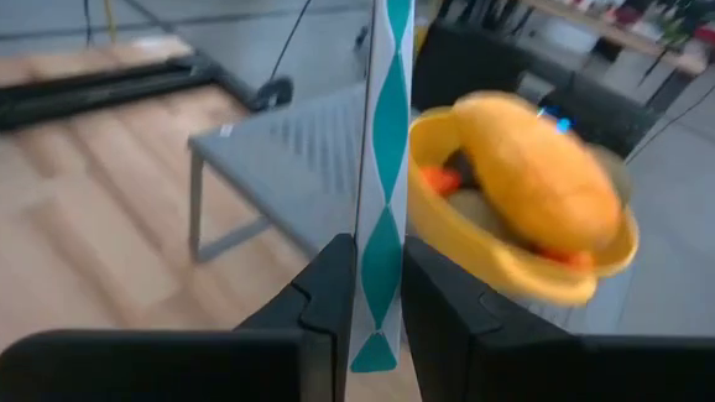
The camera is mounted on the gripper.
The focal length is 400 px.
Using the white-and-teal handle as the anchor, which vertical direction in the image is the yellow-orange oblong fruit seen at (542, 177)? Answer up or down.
up
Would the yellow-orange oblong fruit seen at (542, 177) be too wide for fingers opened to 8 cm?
nope
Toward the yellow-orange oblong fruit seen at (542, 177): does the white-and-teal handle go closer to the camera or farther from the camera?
farther
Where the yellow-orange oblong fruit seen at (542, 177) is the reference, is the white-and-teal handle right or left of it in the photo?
left
